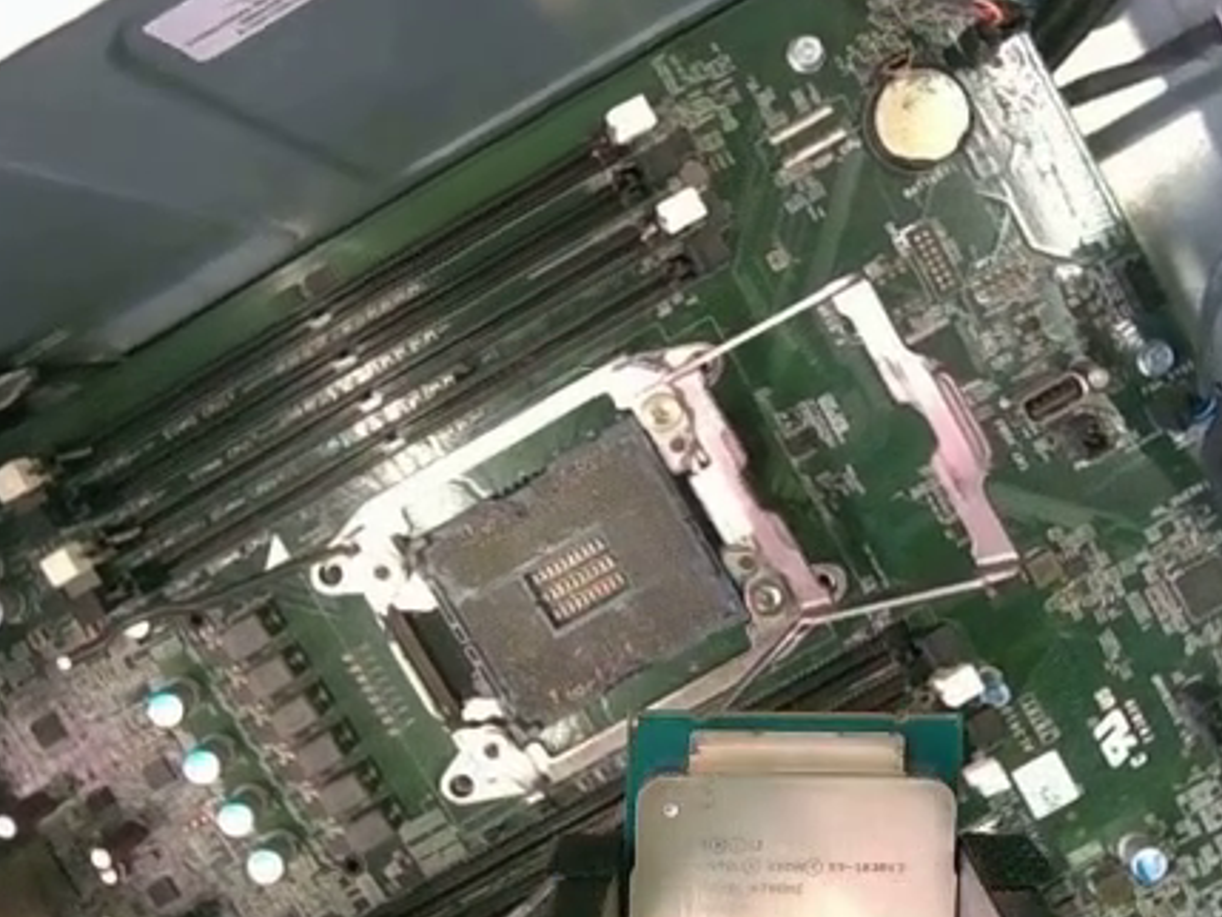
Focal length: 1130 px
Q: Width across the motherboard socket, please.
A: 2.3 inches
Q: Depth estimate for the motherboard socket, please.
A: 9.9 inches
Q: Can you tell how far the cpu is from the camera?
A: 5.7 inches
